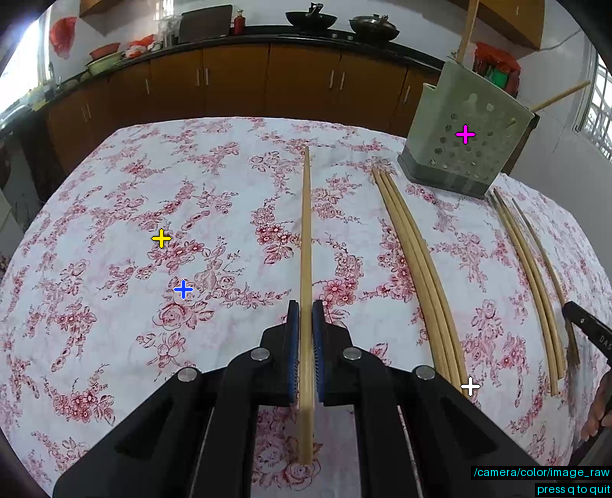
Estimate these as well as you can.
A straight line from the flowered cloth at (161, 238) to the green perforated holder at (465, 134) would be 0.297 m long.
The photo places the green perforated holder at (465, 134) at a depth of 0.183 m.
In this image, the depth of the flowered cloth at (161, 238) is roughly 0.152 m.
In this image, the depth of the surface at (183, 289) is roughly 0.130 m.
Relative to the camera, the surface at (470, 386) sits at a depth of 0.104 m.
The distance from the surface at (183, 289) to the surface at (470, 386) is 0.194 m.
